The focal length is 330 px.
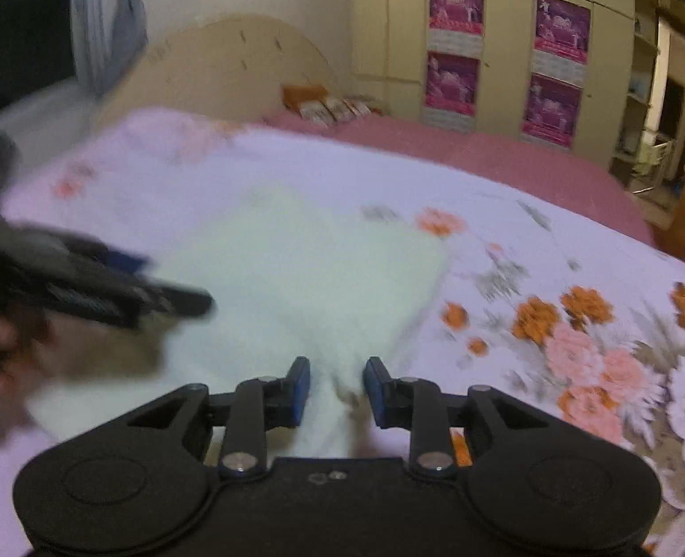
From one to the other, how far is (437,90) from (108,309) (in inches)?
99.73

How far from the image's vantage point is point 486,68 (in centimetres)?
180.9

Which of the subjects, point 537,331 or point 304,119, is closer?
point 537,331

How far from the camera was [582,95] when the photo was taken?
155.6 cm

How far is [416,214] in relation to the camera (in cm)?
34.7

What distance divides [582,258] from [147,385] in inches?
16.21

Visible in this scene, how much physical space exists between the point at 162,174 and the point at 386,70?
2306mm

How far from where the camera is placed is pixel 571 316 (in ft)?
0.78

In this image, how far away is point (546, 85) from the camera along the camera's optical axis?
1.66 meters

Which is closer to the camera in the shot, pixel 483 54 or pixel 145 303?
pixel 145 303

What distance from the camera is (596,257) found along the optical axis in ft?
0.98

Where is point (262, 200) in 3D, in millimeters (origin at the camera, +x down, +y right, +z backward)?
(-70, -72, -287)

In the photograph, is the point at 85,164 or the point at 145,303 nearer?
the point at 145,303

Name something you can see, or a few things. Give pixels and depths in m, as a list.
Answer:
- garment [294,272]: 0.201 m

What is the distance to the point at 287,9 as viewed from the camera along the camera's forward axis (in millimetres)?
1432

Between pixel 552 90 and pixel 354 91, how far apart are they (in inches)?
59.68

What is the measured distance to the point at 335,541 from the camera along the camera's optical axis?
38mm

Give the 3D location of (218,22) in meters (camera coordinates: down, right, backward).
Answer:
(-1.170, -0.558, -1.089)
